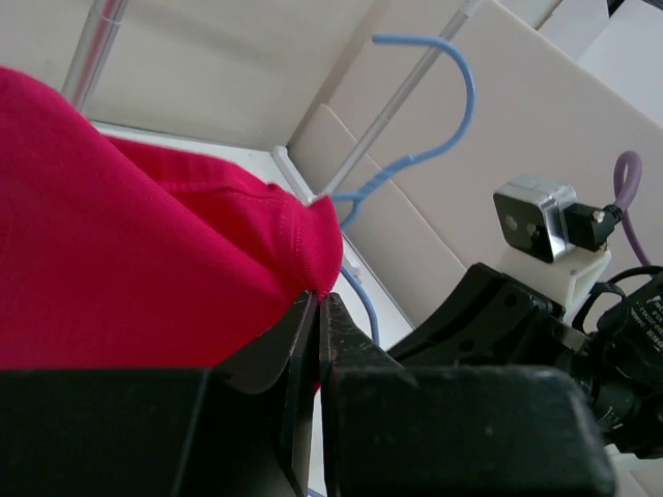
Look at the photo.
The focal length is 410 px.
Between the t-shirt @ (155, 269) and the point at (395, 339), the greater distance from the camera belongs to the point at (395, 339).
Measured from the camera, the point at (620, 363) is 23.2 centimetres away.
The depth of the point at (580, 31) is 154.5 centimetres.
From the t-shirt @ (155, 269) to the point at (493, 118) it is 73.7 centimetres.
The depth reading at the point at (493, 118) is 74.6 centimetres.
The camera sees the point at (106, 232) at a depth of 15.8 centimetres.
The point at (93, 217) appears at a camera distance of 15.8 centimetres.
